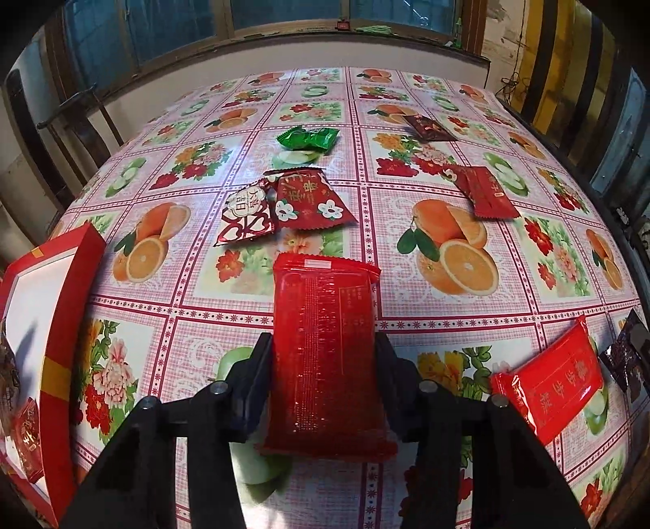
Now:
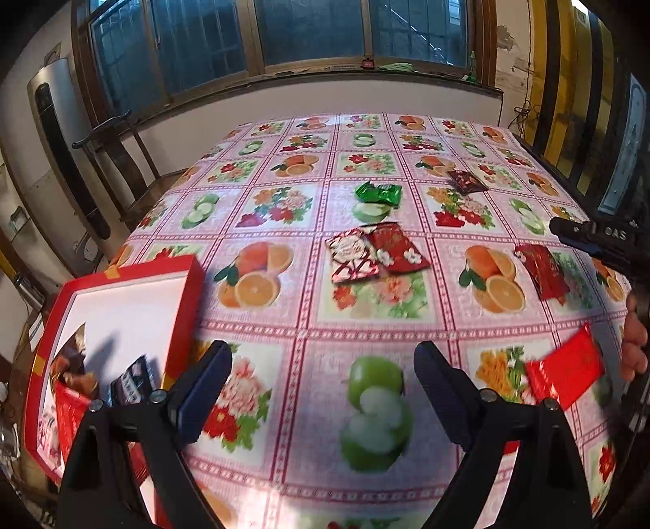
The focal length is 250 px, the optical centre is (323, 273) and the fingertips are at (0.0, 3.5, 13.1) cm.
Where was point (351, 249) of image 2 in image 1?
[247, 203]
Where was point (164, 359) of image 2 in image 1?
[46, 343]
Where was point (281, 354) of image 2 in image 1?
[151, 337]
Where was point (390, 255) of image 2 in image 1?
[295, 208]
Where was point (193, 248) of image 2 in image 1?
[107, 217]
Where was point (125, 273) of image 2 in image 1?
[46, 250]
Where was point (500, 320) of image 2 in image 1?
[457, 305]
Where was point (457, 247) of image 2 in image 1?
[402, 200]
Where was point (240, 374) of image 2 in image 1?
[115, 358]
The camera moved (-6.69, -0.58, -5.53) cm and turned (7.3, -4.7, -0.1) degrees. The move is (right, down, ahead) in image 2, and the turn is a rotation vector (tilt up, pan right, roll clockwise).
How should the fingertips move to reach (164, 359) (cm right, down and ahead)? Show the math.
Same point in image 1: (46, 343)
Lens distortion: too large to triangulate
Depth ≈ 17.5 cm
Right of the camera ≈ -13.8 cm
Down from the camera ≈ 7.5 cm
From the fingertips = (right, down, depth) − fingertips = (-13.8, 7.5, 17.5) − (0.0, 3.5, 13.1) = (-13.8, 4.0, 4.4) cm
Between the fingers? no
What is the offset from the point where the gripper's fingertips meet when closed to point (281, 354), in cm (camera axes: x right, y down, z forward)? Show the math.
Same point in image 1: (151, 337)
Lens distortion: too large to triangulate
Depth ≈ 18.6 cm
Right of the camera ≈ -3.3 cm
Down from the camera ≈ 6.3 cm
From the fingertips = (right, down, depth) − fingertips = (-3.3, 6.3, 18.6) − (0.0, 3.5, 13.1) = (-3.3, 2.8, 5.5) cm
Between the fingers? no
